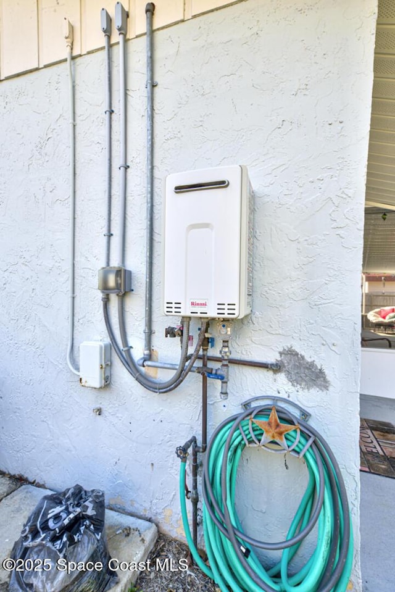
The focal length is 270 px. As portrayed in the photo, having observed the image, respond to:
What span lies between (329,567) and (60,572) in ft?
3.48

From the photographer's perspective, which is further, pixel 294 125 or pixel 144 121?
pixel 144 121

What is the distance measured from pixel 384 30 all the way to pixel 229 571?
9.39 ft

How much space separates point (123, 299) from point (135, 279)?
0.46 ft

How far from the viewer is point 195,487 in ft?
4.35

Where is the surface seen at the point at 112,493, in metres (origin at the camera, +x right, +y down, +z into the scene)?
(-0.51, 1.19, 1.60)

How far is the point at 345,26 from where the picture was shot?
3.72ft

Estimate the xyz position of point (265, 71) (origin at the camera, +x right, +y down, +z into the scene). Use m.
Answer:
(0.32, -1.07, 1.26)

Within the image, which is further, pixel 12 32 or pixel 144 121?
pixel 12 32

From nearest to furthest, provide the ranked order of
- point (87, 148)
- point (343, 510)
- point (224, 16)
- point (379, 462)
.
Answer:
point (343, 510), point (224, 16), point (87, 148), point (379, 462)

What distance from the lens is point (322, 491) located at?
1026 mm

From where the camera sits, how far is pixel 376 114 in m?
2.18

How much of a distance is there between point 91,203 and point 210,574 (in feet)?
6.71

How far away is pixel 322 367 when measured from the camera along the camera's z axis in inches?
47.0

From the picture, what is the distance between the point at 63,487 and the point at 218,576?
1.15 metres

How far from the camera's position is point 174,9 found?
1402 millimetres

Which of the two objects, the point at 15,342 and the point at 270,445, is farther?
the point at 15,342

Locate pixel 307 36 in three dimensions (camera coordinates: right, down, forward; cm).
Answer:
(49, -117, 119)

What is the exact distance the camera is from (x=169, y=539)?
4.83ft

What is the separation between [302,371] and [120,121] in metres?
1.68

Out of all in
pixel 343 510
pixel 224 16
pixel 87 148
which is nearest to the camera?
pixel 343 510

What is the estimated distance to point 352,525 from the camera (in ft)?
3.79

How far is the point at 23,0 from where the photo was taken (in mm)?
1810
